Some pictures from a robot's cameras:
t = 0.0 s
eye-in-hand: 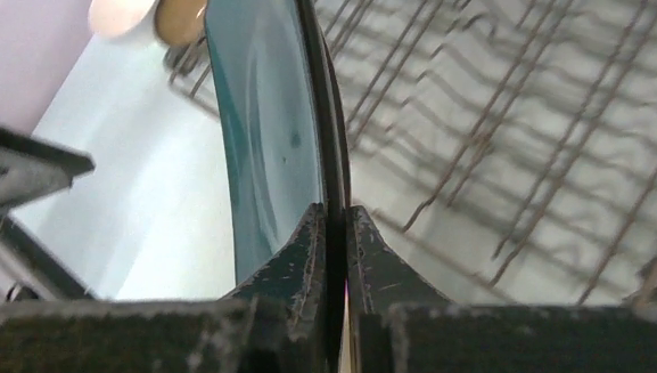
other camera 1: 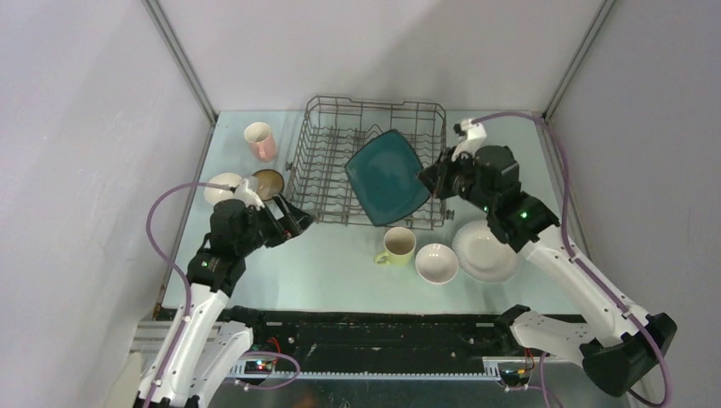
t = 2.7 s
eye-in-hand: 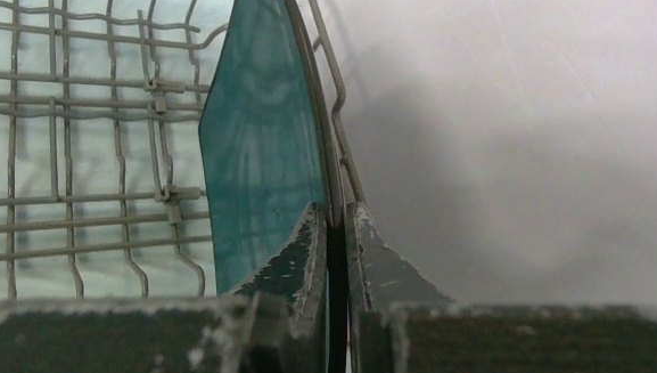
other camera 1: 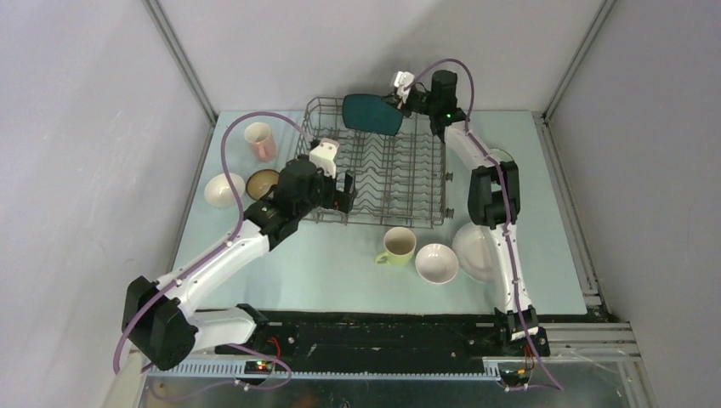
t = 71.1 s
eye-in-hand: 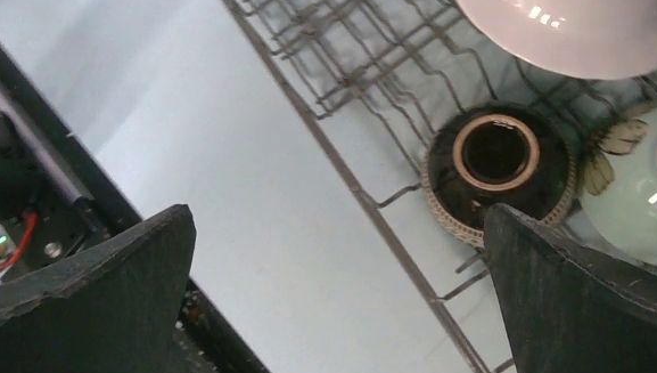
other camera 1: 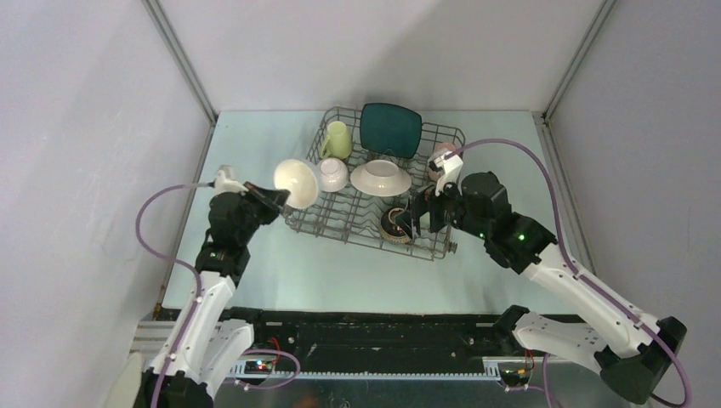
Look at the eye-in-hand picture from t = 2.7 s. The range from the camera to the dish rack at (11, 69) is 30.7 centimetres.
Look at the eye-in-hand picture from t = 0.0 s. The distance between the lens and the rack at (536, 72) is 42.8 centimetres.
